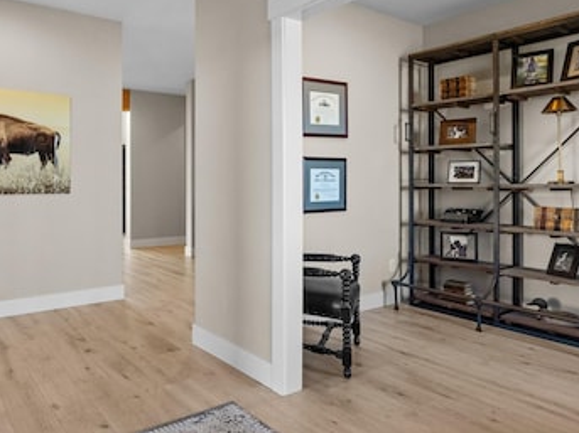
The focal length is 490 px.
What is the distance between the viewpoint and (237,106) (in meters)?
2.95

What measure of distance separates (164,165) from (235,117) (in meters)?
5.67

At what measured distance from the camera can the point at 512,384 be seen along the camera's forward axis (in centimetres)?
306

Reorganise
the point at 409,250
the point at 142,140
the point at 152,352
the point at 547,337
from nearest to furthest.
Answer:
the point at 152,352 → the point at 547,337 → the point at 409,250 → the point at 142,140

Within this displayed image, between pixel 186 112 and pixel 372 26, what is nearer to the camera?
pixel 372 26

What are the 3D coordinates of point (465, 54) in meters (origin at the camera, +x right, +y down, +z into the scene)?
(1.53, -1.47, 4.52)

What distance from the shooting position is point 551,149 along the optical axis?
4174 mm

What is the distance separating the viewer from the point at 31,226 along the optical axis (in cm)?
394

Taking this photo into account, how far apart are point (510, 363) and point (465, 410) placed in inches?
34.1

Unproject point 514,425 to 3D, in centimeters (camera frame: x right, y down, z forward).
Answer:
(102, 97, 257)

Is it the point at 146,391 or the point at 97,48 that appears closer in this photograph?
the point at 146,391

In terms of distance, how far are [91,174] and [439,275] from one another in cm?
339

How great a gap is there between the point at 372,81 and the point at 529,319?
230 cm

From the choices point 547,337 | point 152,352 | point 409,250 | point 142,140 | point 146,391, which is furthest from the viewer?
point 142,140

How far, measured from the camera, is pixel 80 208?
4.24 metres

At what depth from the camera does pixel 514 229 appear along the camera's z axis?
409 cm

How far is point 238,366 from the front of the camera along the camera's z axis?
3049 millimetres

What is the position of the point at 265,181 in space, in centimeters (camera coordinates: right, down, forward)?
(-15, -21, 278)

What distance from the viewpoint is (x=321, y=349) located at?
9.99 feet

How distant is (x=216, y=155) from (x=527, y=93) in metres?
2.51

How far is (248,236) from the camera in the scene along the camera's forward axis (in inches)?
115

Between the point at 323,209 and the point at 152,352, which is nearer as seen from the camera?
the point at 152,352

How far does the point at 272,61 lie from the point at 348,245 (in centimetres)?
211
